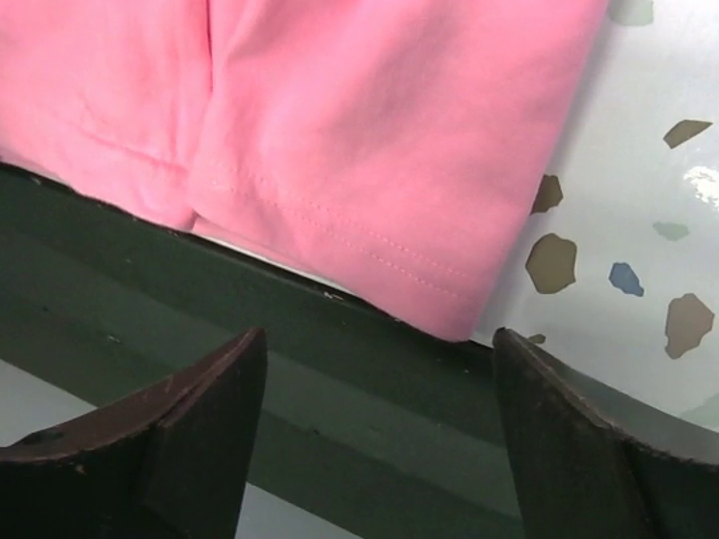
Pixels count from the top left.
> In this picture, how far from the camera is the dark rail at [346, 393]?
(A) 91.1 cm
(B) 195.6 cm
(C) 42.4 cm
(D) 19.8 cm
D
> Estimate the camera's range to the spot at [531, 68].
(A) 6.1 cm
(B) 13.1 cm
B
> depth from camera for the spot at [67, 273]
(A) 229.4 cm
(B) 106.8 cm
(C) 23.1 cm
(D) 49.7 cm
C
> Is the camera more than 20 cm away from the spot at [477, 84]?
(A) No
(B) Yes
A
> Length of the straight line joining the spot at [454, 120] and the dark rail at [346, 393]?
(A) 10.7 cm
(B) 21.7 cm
A
